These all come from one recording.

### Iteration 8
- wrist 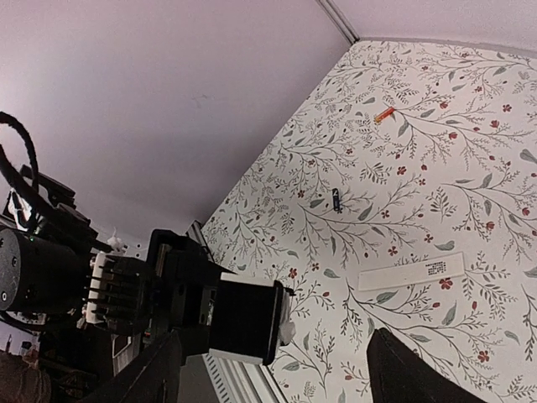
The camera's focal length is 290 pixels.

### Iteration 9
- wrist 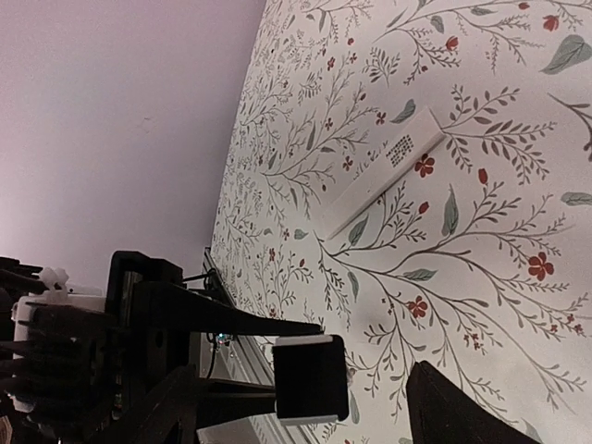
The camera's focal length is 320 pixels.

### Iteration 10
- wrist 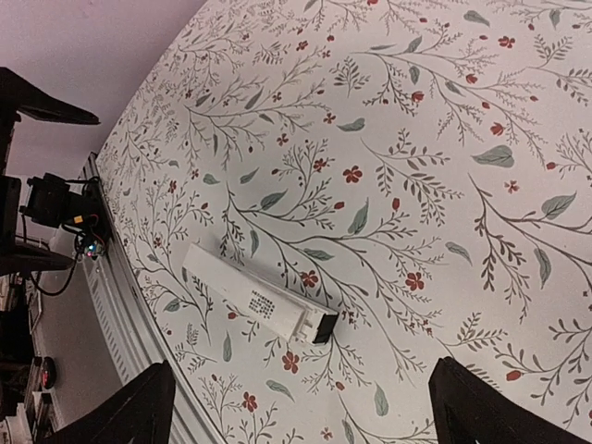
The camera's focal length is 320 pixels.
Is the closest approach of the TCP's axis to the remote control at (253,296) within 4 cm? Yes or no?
No.
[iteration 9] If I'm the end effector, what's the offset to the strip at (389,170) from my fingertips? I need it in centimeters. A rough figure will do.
Right 7 cm, up 3 cm and forward 16 cm.
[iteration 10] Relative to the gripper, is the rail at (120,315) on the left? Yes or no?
Yes.
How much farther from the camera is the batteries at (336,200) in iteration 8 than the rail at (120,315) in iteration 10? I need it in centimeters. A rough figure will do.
9 cm.
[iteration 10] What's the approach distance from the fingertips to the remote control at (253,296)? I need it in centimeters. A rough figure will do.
Approx. 14 cm.
